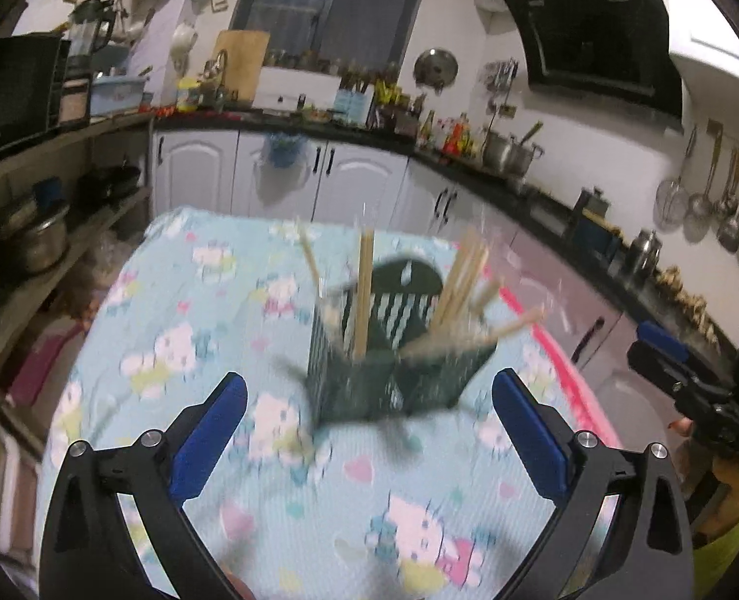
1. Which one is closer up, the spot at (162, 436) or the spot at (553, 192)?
The spot at (162, 436).
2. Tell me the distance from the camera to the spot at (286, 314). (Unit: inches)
~16.4 inches.
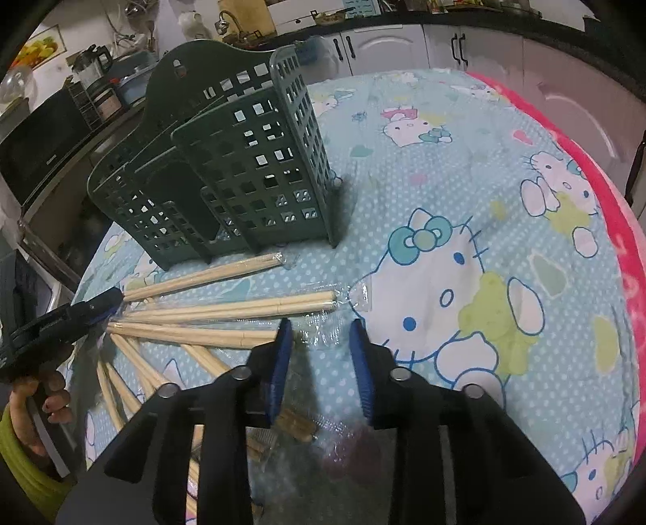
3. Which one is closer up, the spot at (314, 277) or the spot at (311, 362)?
The spot at (311, 362).
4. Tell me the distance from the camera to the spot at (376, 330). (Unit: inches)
~4.8 inches.
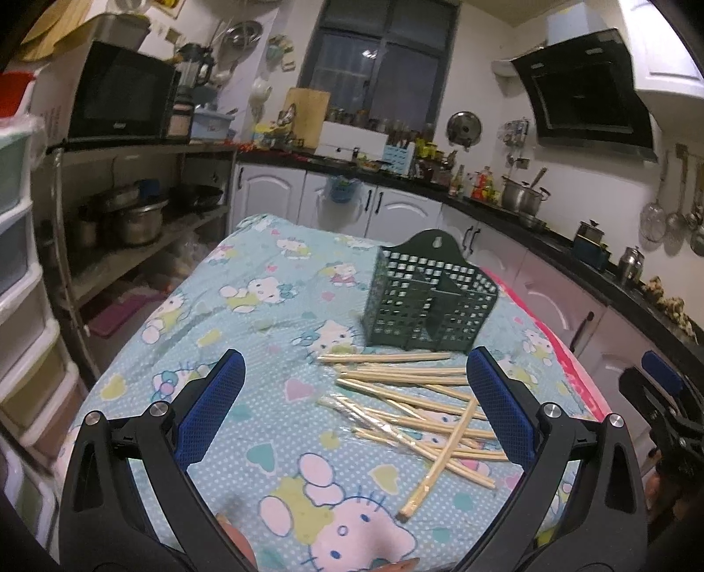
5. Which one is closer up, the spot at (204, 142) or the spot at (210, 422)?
The spot at (210, 422).
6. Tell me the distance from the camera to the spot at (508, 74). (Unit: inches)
~56.1 inches.
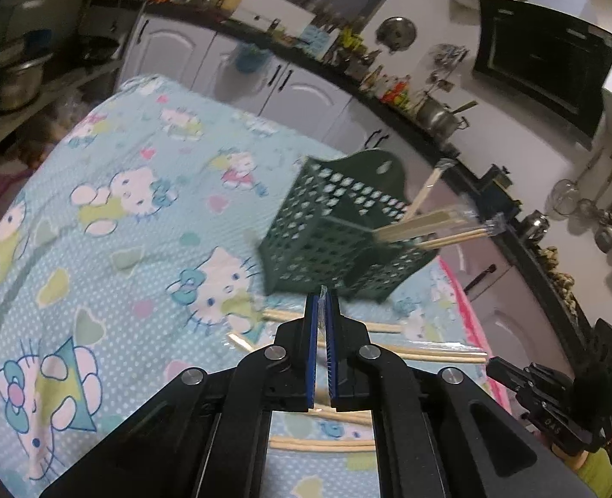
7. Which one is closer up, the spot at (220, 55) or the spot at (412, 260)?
The spot at (412, 260).
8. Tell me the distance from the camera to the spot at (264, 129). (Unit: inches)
~22.1 inches.
